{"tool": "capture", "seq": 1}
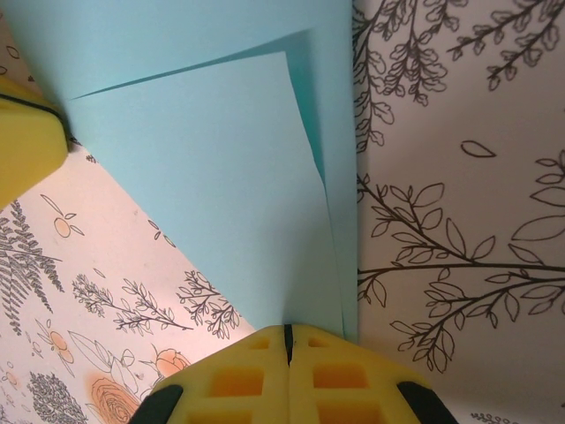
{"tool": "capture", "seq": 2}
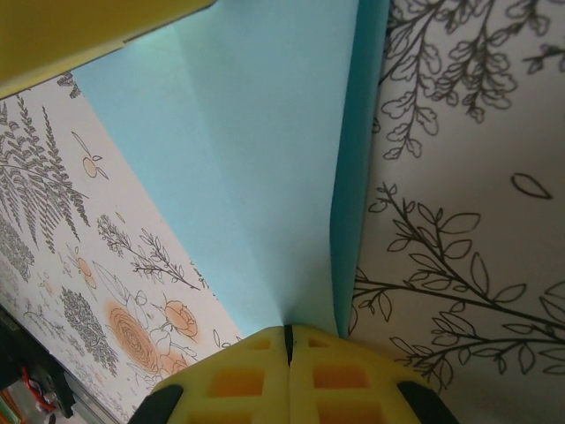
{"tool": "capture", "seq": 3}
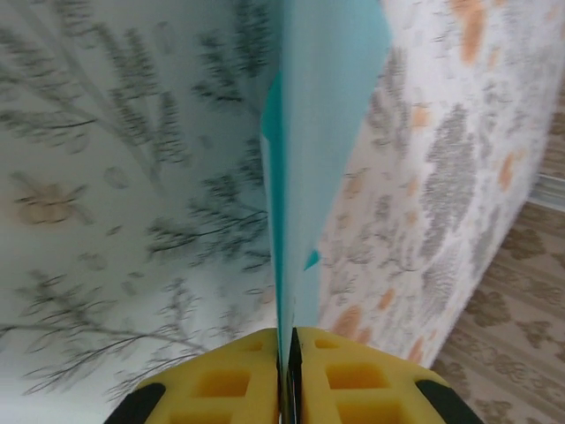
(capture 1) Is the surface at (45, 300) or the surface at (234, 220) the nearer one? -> The surface at (234, 220)
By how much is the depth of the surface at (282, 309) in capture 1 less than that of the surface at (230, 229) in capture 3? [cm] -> 3.3 cm
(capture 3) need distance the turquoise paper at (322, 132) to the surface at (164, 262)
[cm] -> 7.9 cm
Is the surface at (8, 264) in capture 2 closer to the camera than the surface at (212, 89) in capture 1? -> No
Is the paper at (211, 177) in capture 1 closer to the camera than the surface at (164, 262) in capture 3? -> Yes
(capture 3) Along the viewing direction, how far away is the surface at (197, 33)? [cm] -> 9.0 cm
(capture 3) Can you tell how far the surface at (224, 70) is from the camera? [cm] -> 9.9 cm
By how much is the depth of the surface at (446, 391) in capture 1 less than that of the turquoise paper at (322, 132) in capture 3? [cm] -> 6.1 cm
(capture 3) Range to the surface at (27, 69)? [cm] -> 6.8 cm
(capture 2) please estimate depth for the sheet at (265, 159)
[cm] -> 7.4 cm
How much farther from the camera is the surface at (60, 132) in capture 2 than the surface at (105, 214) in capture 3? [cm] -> 4.0 cm
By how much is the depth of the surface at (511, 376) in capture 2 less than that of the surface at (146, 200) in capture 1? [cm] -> 3.8 cm
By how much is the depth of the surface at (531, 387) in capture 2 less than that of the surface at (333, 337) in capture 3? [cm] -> 2.1 cm
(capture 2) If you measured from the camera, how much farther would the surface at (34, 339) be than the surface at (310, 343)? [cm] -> 24.4 cm
